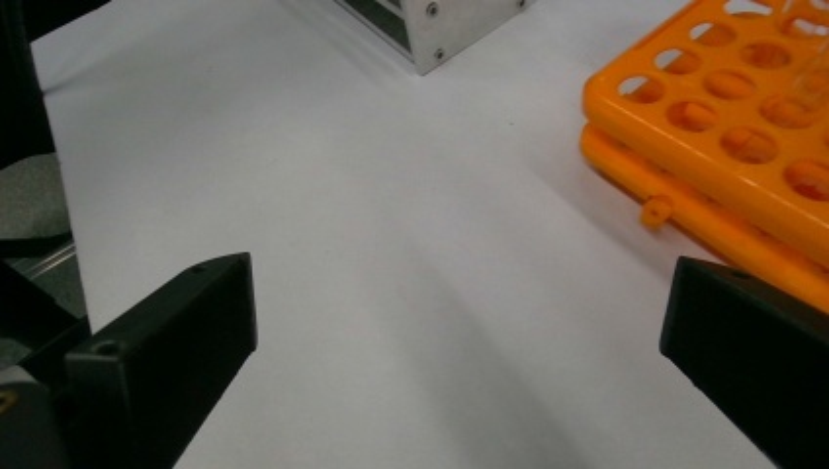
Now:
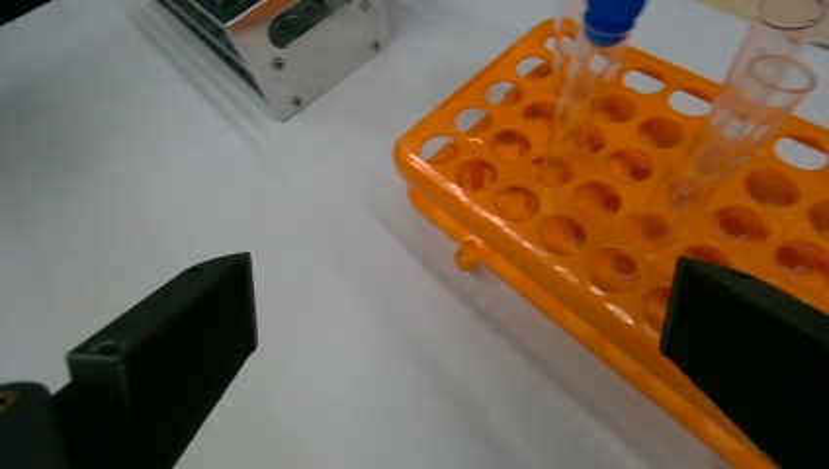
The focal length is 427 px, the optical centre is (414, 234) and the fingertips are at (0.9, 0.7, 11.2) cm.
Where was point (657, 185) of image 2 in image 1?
out of view
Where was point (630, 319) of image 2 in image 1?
out of view
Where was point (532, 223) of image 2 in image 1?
[771, 170]
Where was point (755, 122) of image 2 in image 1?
out of view
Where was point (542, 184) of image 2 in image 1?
[778, 126]
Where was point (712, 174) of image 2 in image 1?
out of view
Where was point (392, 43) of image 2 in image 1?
[536, 2]
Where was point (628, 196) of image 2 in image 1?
out of view
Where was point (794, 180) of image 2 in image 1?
out of view
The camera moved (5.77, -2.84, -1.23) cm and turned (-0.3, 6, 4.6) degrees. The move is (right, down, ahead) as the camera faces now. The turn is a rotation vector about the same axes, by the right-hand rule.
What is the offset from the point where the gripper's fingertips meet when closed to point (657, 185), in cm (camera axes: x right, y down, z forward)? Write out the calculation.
Match in image 1: out of view, so can't triangulate
Estimated depth ≈ 16.8 cm
Right of the camera = (x - centre x) · depth / focal length = (657 - 414) · 16.8 / 427 = 9.6 cm
Down from the camera = (y - centre y) · depth / focal length = (185 - 234) · 16.8 / 427 = -1.9 cm
From the fingertips = (right, down, depth) - fingertips = (9.6, -1.9, 16.8) - (0.9, 0.7, 11.2) = (8.7, -2.6, 5.6) cm
Is that point where the fingertips would close? no
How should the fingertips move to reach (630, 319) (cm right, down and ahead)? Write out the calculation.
Match in image 1: out of view, so can't triangulate
Estimated depth ≈ 14.5 cm
Right of the camera = (x - centre x) · depth / focal length = (630 - 414) · 14.5 / 427 = 7.3 cm
Down from the camera = (y - centre y) · depth / focal length = (319 - 234) · 14.5 / 427 = 2.9 cm
From the fingertips = (right, down, depth) - fingertips = (7.3, 2.9, 14.5) - (0.9, 0.7, 11.2) = (6.4, 2.2, 3.3) cm
Is that point where the fingertips would close? no
